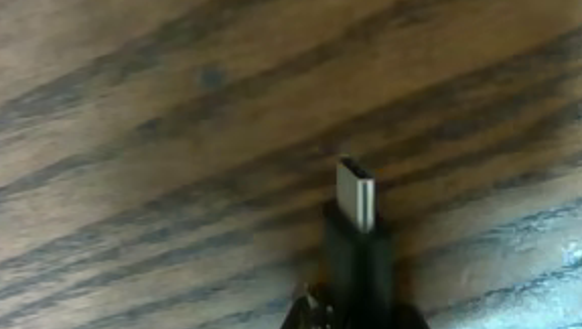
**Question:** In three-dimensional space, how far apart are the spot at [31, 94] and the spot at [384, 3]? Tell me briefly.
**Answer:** My estimate is 5.1 centimetres.

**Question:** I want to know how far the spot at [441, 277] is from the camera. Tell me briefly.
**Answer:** 9.4 centimetres from the camera.

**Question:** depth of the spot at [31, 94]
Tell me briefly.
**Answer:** 9.6 centimetres, roughly.

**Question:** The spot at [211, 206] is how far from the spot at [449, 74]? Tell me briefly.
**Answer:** That's roughly 3.9 centimetres.

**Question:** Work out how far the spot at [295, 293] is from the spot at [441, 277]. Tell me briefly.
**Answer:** Roughly 2.2 centimetres.

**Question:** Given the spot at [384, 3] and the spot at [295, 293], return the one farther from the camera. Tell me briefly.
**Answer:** The spot at [295, 293] is further away.

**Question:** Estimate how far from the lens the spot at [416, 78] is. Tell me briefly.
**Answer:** Depth: 8.3 centimetres.

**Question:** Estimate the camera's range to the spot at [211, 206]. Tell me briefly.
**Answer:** 9.7 centimetres, roughly.

